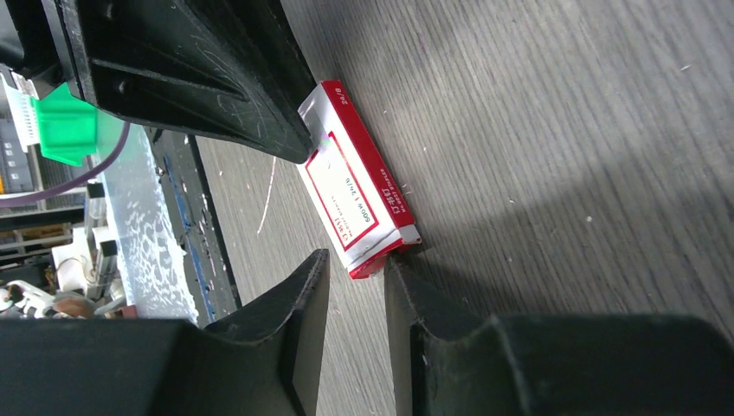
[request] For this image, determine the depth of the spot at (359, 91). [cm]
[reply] 15.1 centimetres
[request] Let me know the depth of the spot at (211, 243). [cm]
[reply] 31.2 centimetres
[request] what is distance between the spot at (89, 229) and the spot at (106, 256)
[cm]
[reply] 19.6 centimetres
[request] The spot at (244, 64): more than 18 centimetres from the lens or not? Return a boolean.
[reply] False
